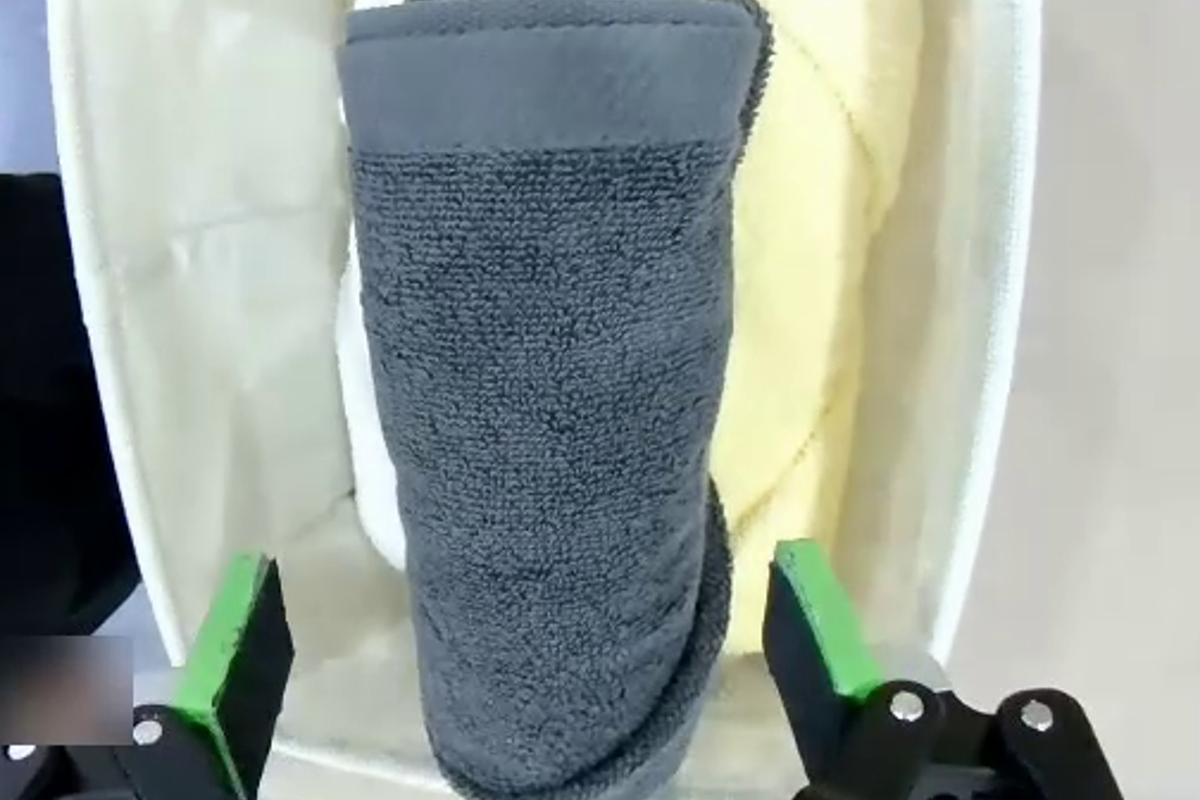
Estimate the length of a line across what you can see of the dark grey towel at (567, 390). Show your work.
Actual span ≈ 7.0 cm
Endpoints: (377, 409), (723, 376)
Apparent span = √((723 - 377)² + (409 - 376)²) = 348 px
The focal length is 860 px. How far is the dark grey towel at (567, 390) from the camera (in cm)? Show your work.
Distance from the camera = focal length × actual span / apparent span = 860 × 7.0 / 348 = 17.3 cm
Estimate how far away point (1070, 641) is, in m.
0.29
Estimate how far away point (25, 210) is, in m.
0.50
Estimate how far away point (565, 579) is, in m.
0.17
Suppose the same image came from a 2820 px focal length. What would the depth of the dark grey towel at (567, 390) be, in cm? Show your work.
Distance from the camera = focal length × actual span / apparent span = 2820 × 7.0 / 348 = 56.7 cm
